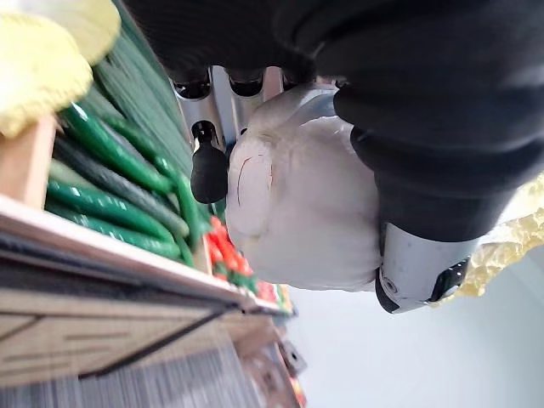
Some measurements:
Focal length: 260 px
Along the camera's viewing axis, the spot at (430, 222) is 6.7 cm out.
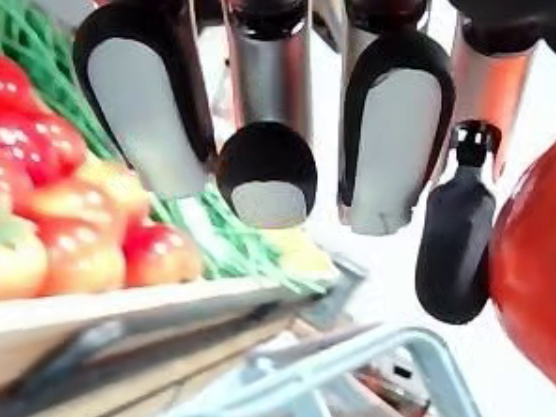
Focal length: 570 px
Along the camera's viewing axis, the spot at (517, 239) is 9.8 cm out.
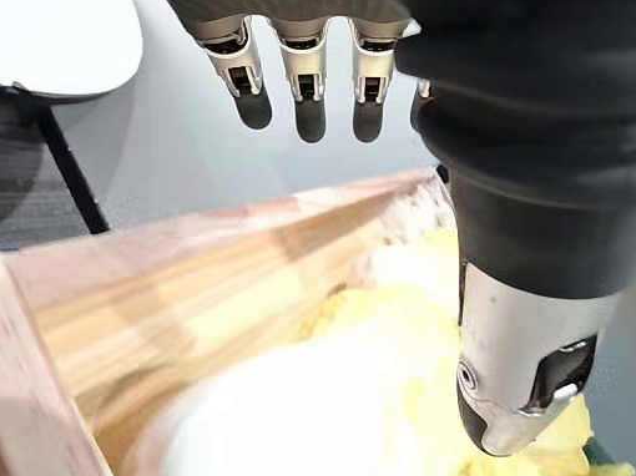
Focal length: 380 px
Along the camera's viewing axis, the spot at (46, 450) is 6.5 cm out.
